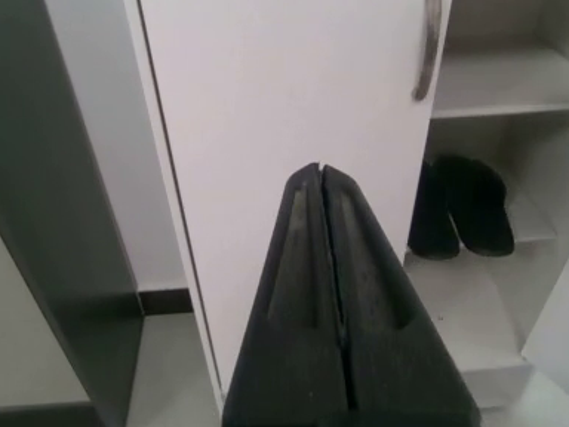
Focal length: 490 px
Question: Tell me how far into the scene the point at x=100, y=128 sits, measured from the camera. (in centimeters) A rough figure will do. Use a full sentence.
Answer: The point at x=100, y=128 sits 75 centimeters from the camera.

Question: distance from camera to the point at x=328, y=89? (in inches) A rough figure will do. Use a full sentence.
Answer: From the viewpoint of this photo, the point at x=328, y=89 is 17 inches away.

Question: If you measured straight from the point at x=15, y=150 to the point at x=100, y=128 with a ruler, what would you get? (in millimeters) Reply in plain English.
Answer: Straight-line distance, the point at x=15, y=150 to the point at x=100, y=128: 214 millimeters.

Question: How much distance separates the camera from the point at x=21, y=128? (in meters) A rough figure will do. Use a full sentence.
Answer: The point at x=21, y=128 appears at a camera distance of 0.55 meters.

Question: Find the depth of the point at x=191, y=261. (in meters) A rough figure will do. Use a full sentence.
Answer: Measured from the camera, the point at x=191, y=261 is 0.56 meters away.

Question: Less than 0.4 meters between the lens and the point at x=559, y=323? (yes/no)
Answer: no

